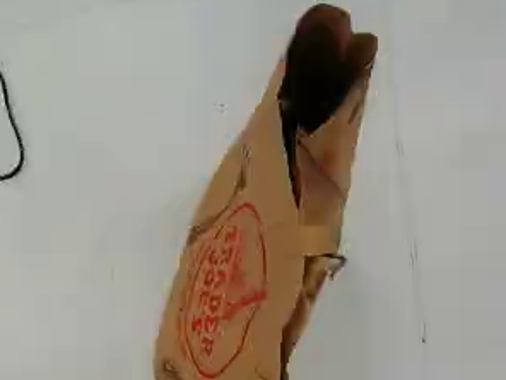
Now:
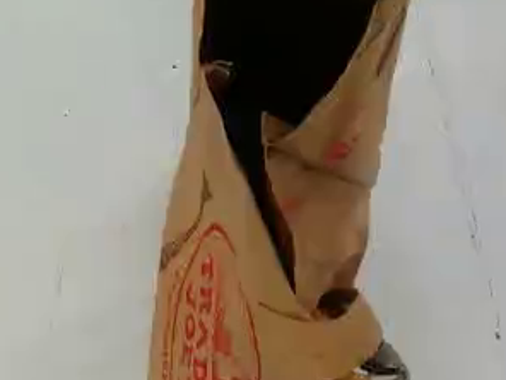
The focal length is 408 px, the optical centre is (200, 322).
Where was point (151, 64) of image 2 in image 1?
[207, 102]
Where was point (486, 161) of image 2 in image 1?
[428, 214]
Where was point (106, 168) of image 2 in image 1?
[159, 168]
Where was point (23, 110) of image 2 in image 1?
[106, 114]
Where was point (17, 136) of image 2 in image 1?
[97, 132]
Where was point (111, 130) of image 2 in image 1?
[169, 142]
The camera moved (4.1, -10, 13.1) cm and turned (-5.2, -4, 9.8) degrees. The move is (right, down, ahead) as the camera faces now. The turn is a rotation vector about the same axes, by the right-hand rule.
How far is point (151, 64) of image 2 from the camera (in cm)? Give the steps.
In image 1: (207, 102)
Lens distortion: small
Without the rotation = (207, 102) rotated by (5.2, 4, -9.8) degrees = (194, 51)
Shift in x = 194 - 151 = 43 px
Pixels from centre = 194 - 200 = -6 px
Depth = (focal length * move right - pixels from centre * move ahead) / shift = (408 * 4.1 - (-6) * 13.1) / 43 = (1672.8 - (-78.6)) / 43 = 1751.4 / 43 = 40.7 cm
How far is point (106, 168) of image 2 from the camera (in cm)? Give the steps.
In image 1: (159, 168)
Lens distortion: small
Without the rotation = (159, 168) rotated by (5.2, 4, -9.8) degrees = (157, 133)
Shift in x = 157 - 106 = 51 px
Pixels from centre = 157 - 200 = -43 px
Depth = (focal length * move right - pixels from centre * move ahead) / shift = (408 * 4.1 - (-43) * 13.1) / 51 = (1672.8 - (-563.3)) / 51 = 2236.1 / 51 = 43.8 cm
